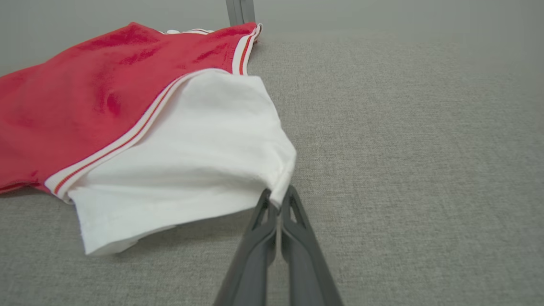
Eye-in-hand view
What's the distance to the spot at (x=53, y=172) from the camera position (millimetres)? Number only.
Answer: 147
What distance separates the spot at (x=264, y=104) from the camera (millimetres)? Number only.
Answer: 152
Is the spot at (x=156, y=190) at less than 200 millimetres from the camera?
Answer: Yes
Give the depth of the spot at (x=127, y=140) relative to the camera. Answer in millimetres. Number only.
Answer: 153
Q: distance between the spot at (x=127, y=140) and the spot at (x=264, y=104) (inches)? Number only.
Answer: 3.6
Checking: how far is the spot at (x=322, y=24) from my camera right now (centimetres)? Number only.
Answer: 64.0
